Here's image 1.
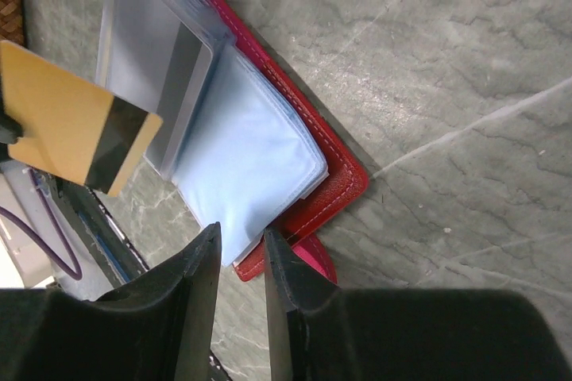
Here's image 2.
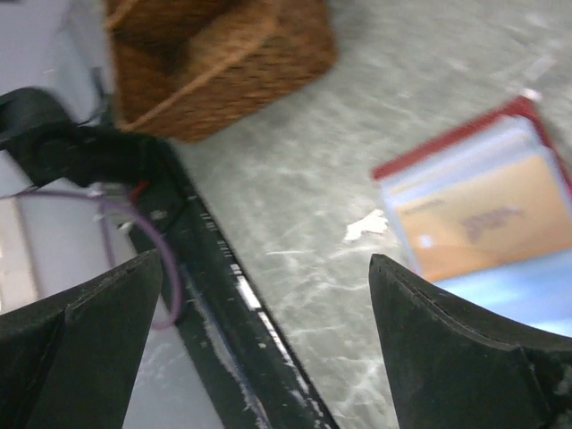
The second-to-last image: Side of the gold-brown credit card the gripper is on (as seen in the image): right
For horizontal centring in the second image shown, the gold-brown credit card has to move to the left.
